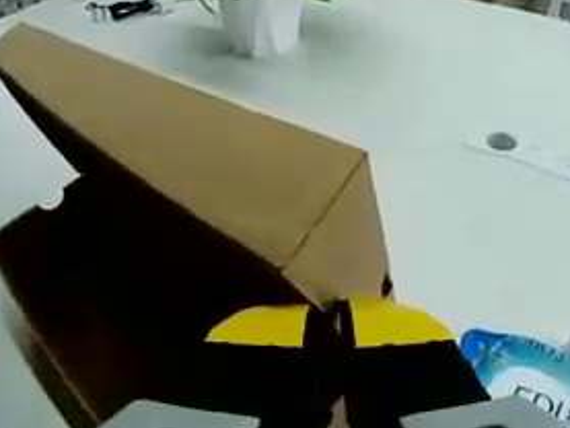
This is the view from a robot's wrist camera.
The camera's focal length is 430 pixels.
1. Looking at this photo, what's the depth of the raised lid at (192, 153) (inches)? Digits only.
5.1
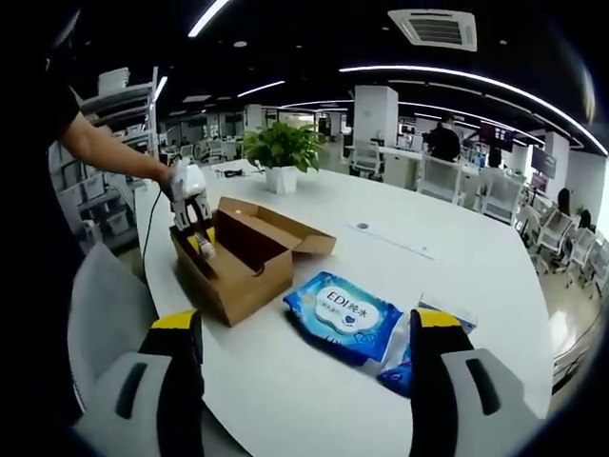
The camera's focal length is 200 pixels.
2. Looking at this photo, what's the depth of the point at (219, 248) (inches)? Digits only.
20.0
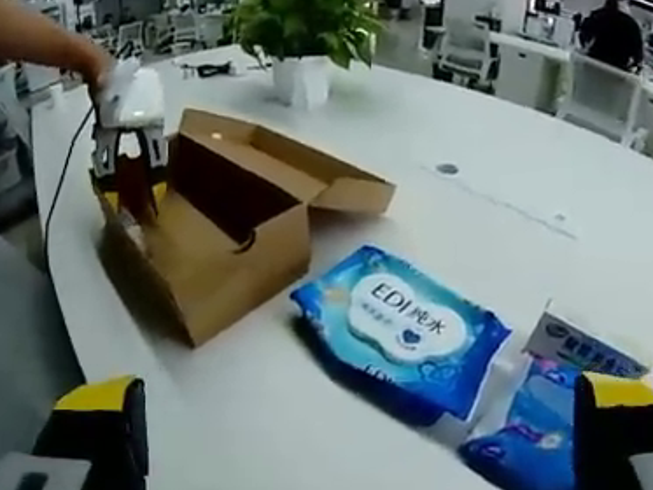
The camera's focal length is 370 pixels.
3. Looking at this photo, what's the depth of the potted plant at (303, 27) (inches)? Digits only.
27.1
